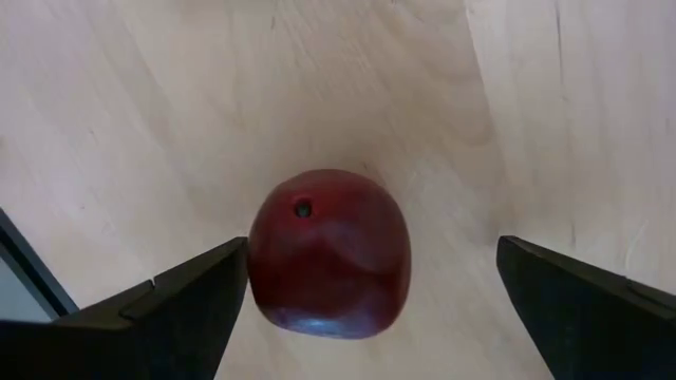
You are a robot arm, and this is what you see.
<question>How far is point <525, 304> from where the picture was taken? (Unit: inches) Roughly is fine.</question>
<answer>4 inches</answer>
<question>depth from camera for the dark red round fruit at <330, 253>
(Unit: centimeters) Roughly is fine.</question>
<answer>8 centimeters</answer>
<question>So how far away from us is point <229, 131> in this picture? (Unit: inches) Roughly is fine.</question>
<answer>4 inches</answer>
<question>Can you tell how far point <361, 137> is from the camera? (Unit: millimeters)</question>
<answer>102 millimeters</answer>
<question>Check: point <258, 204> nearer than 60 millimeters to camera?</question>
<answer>no</answer>
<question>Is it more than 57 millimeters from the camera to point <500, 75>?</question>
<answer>yes</answer>
